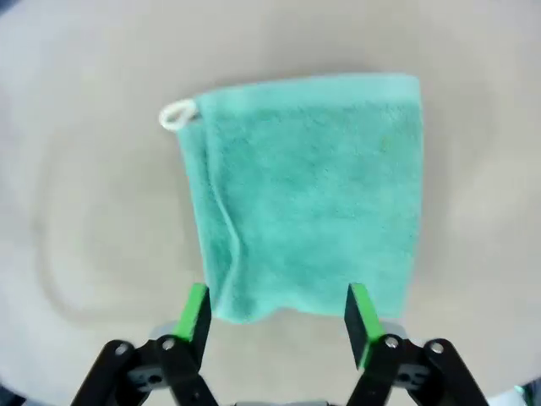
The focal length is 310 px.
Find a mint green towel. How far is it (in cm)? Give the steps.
Pixel: (305, 167)
Edges: (192, 201), (420, 194)
Size in the image = sqrt((420 - 192)^2 + (201 - 194)^2) = 228 px
Actual size ≈ 16.7 cm
Distance = focal length * actual size / size in the image = 310 * 16.7 / 228 = 22.7 cm
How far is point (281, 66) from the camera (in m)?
0.215
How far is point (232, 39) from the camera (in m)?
0.210
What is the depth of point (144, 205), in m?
0.251
